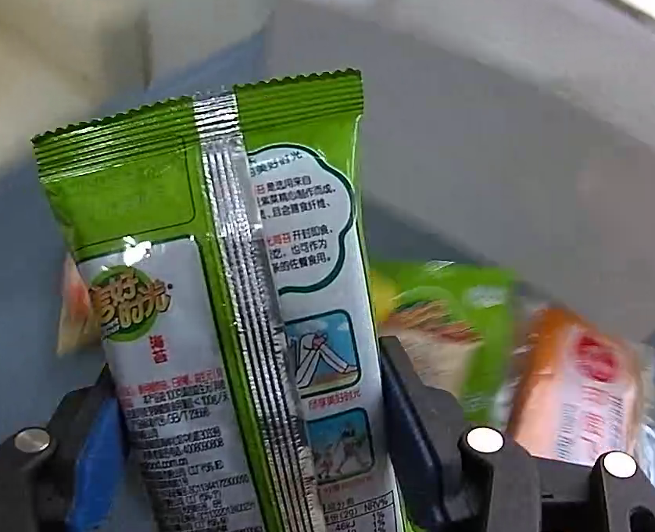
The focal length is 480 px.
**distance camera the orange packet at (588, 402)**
around 186 mm

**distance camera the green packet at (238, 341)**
around 93 mm

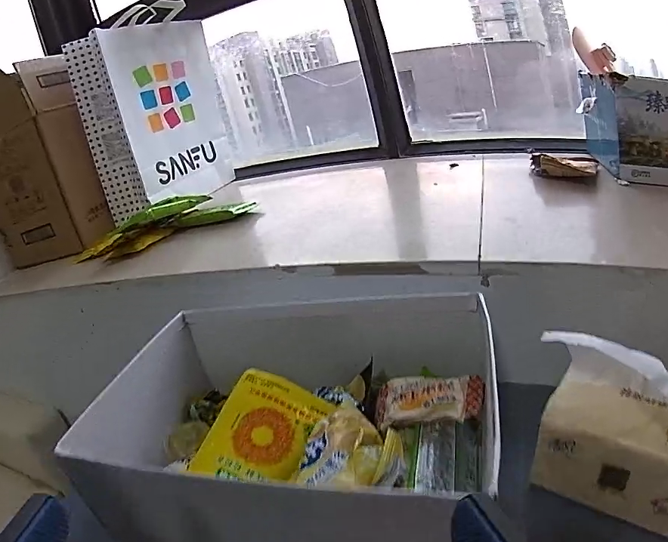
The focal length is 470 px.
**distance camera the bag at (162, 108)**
around 835 mm

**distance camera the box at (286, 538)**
around 234 mm

